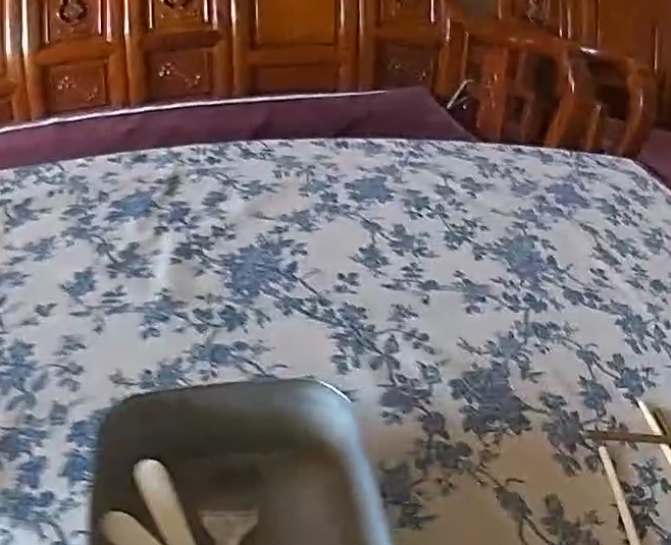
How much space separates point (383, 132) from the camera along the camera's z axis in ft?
3.683

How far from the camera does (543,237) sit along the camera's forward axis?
0.589 m

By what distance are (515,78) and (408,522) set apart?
94.3cm

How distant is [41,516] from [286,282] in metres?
0.258

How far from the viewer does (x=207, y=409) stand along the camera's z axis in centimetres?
30.3

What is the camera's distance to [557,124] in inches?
36.03

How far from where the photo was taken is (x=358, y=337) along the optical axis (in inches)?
16.91

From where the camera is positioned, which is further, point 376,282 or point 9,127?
point 9,127

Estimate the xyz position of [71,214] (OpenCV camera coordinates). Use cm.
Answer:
(-25.3, -6.7, 57.7)

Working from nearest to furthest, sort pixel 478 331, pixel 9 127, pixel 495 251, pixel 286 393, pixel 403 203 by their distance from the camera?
1. pixel 286 393
2. pixel 478 331
3. pixel 495 251
4. pixel 403 203
5. pixel 9 127

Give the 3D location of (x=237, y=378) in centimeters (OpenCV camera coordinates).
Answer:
(-6.2, 6.6, 38.7)

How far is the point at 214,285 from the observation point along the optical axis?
0.475 meters

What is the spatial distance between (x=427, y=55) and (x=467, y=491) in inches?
48.76

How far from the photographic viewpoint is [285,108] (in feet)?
4.017

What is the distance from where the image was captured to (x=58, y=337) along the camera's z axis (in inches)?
16.15

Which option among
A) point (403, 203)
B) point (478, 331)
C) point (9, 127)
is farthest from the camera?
point (9, 127)

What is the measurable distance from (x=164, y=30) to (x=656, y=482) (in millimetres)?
1264

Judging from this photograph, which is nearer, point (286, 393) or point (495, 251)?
point (286, 393)

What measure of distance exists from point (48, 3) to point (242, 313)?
1128 millimetres

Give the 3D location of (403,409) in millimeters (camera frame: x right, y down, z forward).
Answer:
(41, 81, 369)

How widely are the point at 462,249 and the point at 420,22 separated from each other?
97.8cm

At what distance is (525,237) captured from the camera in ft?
1.912

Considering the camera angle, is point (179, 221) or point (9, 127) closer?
point (179, 221)
